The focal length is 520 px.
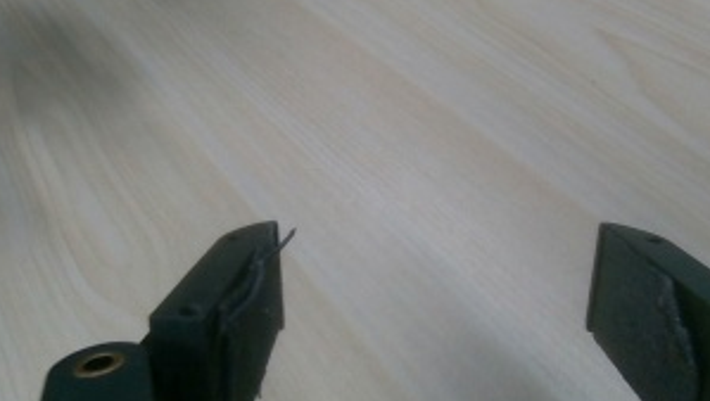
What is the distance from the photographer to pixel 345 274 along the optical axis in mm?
167

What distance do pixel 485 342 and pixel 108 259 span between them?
0.136 meters

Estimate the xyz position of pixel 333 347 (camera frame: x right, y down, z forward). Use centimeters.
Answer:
(-0.6, 4.4, 15.4)

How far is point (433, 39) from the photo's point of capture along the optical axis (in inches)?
8.63

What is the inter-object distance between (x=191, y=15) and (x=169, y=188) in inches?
4.18

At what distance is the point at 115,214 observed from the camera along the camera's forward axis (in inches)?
7.94

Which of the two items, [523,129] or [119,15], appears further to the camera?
[119,15]

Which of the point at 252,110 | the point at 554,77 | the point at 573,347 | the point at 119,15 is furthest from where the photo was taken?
the point at 119,15

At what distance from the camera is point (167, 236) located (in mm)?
191

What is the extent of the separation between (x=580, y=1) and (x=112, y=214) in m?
0.208

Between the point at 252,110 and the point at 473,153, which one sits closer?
the point at 473,153

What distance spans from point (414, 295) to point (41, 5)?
0.879 ft

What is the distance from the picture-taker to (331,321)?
159 mm

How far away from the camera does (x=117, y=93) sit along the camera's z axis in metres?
0.241

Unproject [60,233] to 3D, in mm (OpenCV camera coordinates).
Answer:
(-111, 13, 202)

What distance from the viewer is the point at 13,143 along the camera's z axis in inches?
9.28

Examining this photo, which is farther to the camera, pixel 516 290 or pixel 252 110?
pixel 252 110

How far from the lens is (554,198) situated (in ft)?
0.544

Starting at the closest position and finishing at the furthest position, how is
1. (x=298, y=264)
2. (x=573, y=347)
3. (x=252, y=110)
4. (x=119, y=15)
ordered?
1. (x=573, y=347)
2. (x=298, y=264)
3. (x=252, y=110)
4. (x=119, y=15)

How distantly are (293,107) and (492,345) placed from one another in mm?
123

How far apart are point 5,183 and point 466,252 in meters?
0.191

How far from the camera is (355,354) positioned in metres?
0.152

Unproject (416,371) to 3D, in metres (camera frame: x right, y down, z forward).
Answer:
(0.018, 0.049, 0.145)
